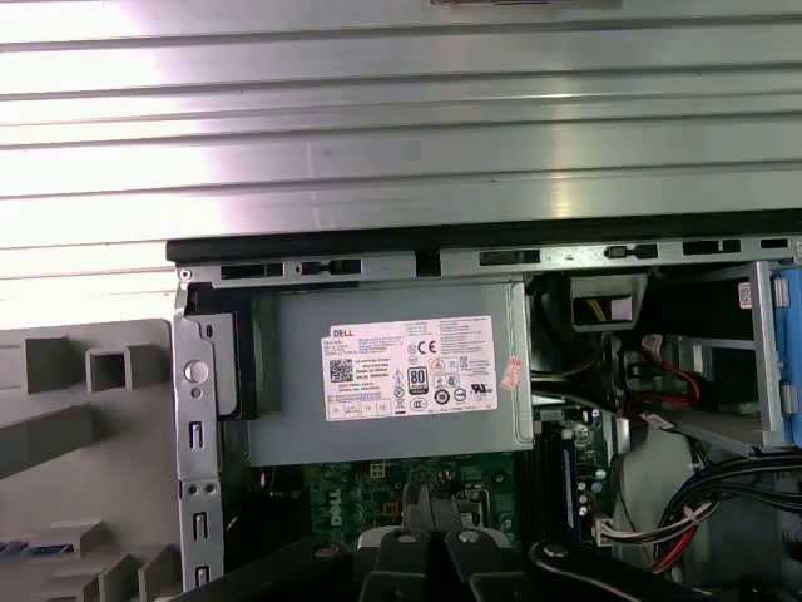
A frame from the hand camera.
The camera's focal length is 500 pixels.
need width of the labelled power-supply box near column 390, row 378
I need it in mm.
about 77 mm
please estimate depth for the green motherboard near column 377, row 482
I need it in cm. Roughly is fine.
about 36 cm
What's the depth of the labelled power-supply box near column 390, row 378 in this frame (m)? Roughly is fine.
about 0.22 m
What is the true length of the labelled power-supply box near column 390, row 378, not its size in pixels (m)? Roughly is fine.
about 0.12 m
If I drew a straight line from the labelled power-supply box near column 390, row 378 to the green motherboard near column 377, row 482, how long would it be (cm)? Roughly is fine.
about 17 cm
